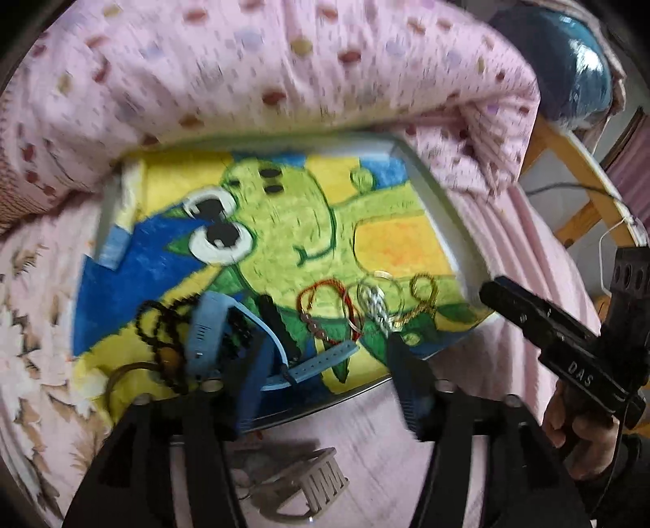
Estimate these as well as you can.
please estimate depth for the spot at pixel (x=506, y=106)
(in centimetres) I'd say 22.0 cm.
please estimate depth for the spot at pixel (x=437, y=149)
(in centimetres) I'd say 31.5 cm.
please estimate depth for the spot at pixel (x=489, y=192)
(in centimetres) I'd say 32.8 cm.
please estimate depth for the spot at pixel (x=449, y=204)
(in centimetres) I'd say 25.7 cm.
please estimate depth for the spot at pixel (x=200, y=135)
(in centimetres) I'd say 16.4 cm.
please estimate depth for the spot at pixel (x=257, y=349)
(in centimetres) I'd say 9.7 cm.
